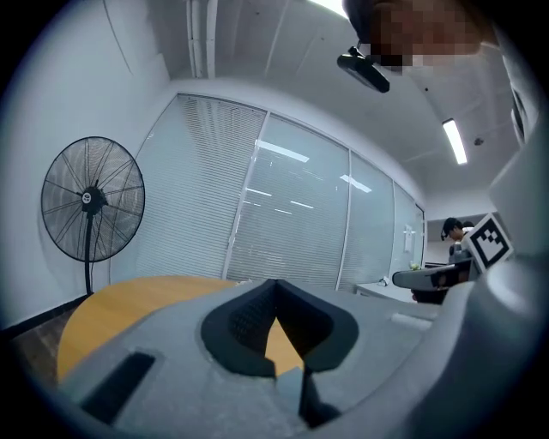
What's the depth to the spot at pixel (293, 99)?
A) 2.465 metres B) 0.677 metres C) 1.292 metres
C
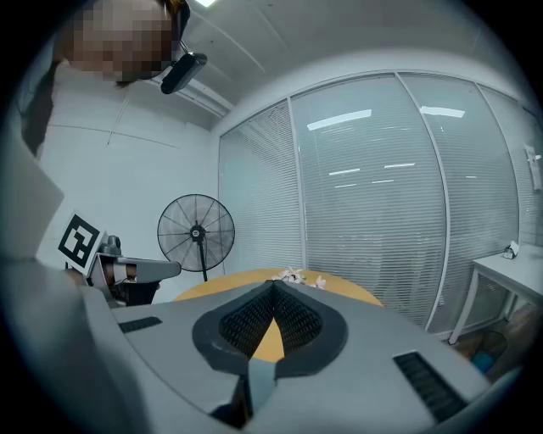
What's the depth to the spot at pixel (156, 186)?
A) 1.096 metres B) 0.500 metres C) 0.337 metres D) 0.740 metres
A
